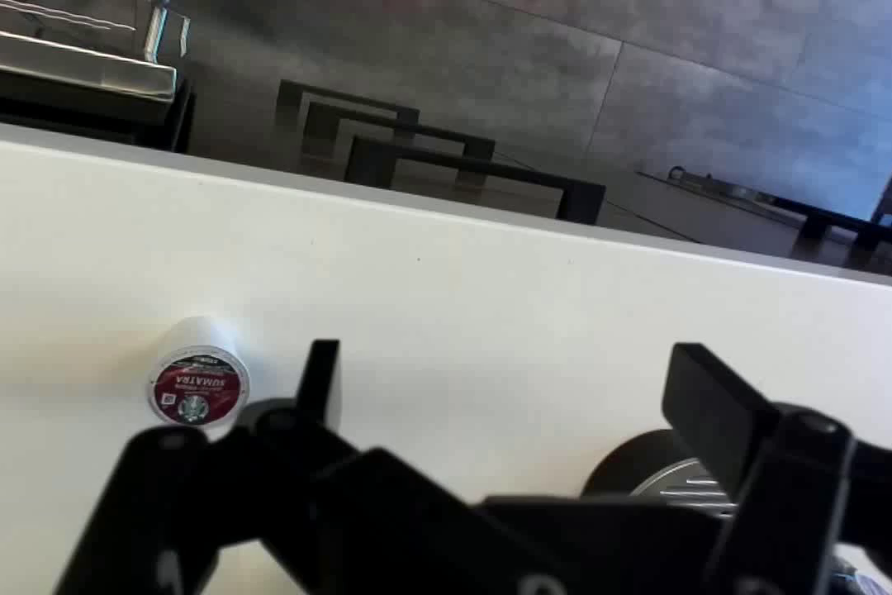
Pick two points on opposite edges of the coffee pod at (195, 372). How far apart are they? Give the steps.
Real size ≈ 4.8 cm
Edges: (159, 359), (248, 392)
Size in the image = √((248 − 159)² + (392 − 359)²) = 95 px
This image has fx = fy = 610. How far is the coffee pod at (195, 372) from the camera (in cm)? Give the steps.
Depth = focal length × real size / size in the image = 610 × 4.8 / 95 = 30.8 cm
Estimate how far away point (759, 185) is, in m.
1.375
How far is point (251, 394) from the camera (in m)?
0.364
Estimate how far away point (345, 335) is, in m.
0.364
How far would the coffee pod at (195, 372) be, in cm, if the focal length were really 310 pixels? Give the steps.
Depth = focal length × real size / size in the image = 310 × 4.8 / 95 = 15.7 cm
